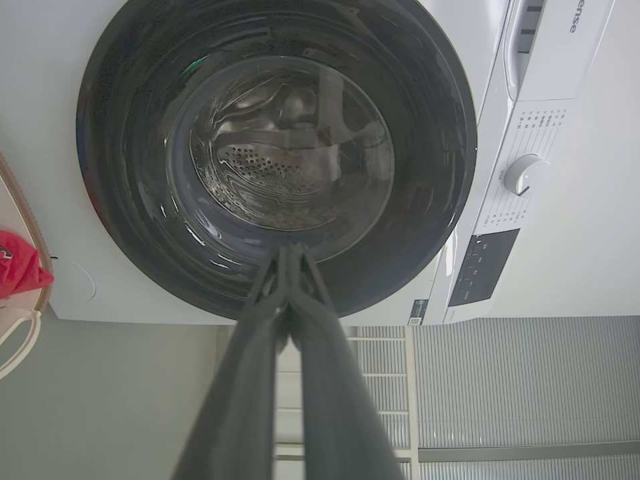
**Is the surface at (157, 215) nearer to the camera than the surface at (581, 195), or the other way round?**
surface at (157, 215)

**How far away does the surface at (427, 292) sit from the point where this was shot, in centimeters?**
58.0

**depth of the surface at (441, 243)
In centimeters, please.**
46.4

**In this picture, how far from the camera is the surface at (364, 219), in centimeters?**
49.4

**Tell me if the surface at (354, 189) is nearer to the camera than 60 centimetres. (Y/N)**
Y

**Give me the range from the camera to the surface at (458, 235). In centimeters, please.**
51.5

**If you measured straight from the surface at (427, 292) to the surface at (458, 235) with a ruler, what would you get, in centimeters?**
12.1

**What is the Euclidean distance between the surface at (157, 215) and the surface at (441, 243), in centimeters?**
39.6

